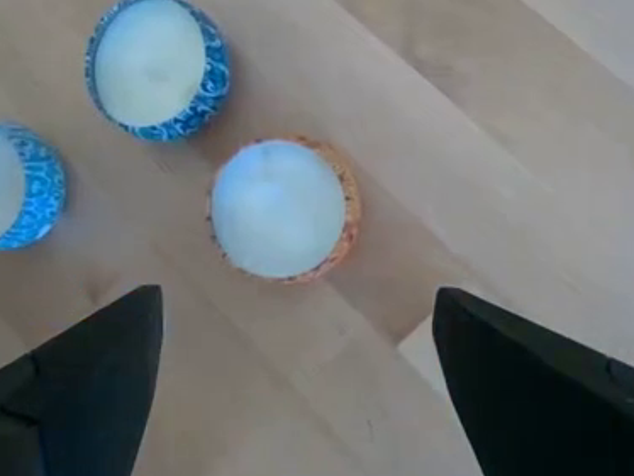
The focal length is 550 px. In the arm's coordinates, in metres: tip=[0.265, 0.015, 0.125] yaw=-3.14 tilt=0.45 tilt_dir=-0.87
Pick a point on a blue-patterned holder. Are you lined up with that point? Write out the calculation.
Blue-patterned holder: pixel (185, 124)
Where the gripper would land: (373, 254)
Offset right in the picture: about -0.077 m
Offset up in the picture: about 0.056 m
Picture right, in the arm's axes = (cos(yaw), sin(yaw)) = (cos(-3.14), sin(-3.14)) = (-1.000, -0.002)
Picture up, in the arm's axes = (-sin(yaw), cos(yaw)) = (0.002, -1.000)
Move = offset right * picture right + offset up * picture up = -0.077 * (-1.000, -0.002) + 0.056 * (0.002, -1.000) = (0.077, -0.056) m
New position = tip + move = (0.265, 0.015) + (0.077, -0.056) = (0.342, -0.041) m
Distance to move = sqrt(0.077^2 + (-0.056)^2) = 0.095 m
Lined up (within 0.02 m)? 0.095 >= 0.02, so no
